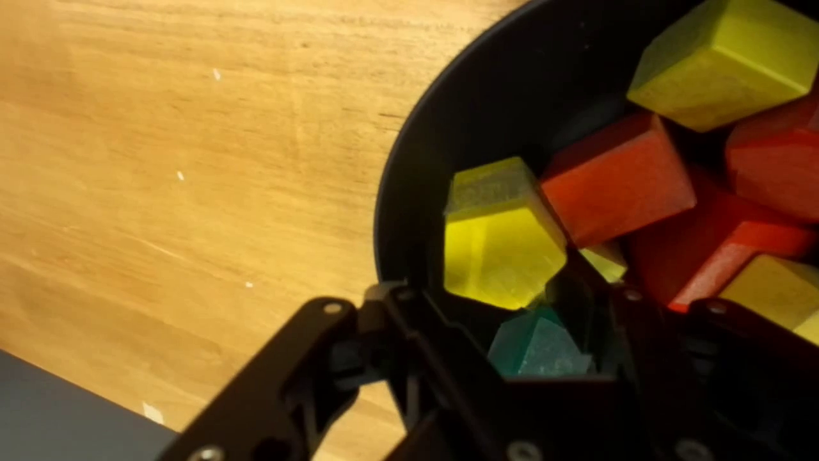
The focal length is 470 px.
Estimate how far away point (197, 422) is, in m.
0.082
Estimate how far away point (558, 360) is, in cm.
16.0
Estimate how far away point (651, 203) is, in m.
0.145
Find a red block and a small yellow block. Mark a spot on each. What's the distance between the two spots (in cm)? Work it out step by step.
Red block: pixel (615, 183), depth: about 14.5 cm
Small yellow block: pixel (604, 255), depth: about 16.3 cm
Offset across the image: about 2.3 cm
Depth offset = 16.3 - 14.5 = 1.8 cm
Total distance = sqrt(offset across the image^2 + depth offset^2) = sqrt(2.3^2 + 1.8^2) = 2.9 cm
